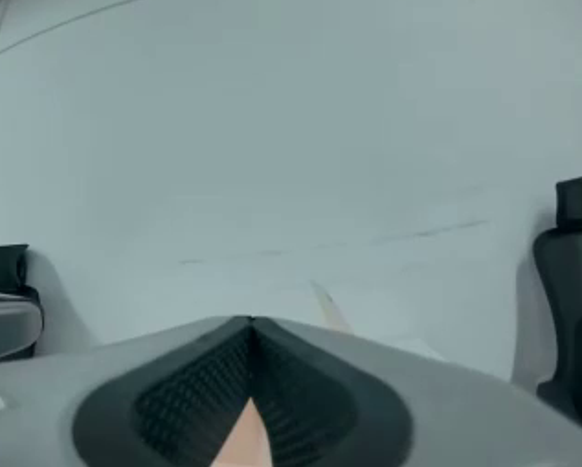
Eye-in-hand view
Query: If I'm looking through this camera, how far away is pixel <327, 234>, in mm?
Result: The camera is 848 mm from pixel <327, 234>.
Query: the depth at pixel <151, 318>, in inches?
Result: Around 32.6 in.
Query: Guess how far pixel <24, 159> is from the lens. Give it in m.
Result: About 0.784 m.
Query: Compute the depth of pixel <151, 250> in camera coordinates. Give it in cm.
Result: Somewhere near 82.4 cm.
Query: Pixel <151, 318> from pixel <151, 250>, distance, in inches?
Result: ~8.7 in
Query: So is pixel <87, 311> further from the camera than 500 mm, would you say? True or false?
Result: True
